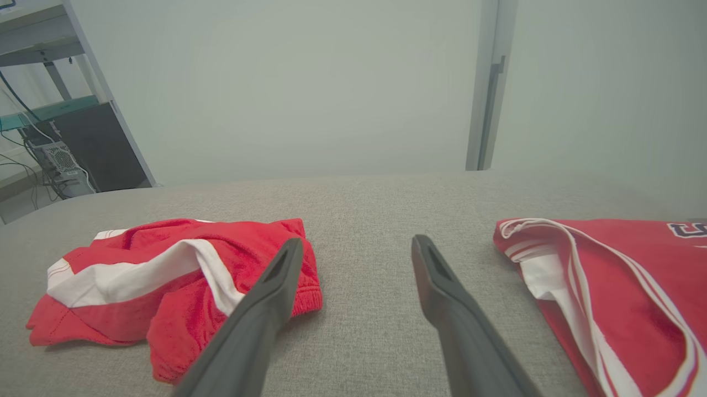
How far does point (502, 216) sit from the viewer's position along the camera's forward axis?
29.9 cm

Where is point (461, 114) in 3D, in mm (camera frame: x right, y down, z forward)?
(263, -258, 659)

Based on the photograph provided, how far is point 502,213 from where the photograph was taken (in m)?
0.306

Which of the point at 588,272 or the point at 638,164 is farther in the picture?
the point at 638,164

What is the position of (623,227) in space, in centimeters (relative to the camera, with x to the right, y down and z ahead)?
(22.8, 0.5, 22.1)

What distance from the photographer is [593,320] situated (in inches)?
6.12

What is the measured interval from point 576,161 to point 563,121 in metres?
0.117

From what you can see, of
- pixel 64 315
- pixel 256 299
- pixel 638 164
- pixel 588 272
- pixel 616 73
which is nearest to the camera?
pixel 256 299

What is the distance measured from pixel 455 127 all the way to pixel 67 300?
735 mm

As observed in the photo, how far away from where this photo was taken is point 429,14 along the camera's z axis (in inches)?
22.27

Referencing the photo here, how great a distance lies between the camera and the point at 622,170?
674mm

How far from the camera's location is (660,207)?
29.7 centimetres

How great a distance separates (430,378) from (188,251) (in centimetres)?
17.5

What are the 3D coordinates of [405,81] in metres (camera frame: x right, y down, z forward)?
(0.123, -0.327, 0.636)

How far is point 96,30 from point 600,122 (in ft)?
4.046

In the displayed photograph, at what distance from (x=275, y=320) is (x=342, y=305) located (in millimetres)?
140

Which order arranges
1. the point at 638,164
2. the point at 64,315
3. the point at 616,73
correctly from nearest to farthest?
the point at 64,315
the point at 616,73
the point at 638,164

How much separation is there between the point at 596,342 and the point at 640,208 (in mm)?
256

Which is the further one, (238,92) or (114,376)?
(238,92)

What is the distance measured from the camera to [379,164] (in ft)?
2.444

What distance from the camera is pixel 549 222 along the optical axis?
195mm

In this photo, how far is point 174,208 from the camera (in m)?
0.408

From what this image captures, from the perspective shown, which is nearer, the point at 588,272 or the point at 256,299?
the point at 256,299
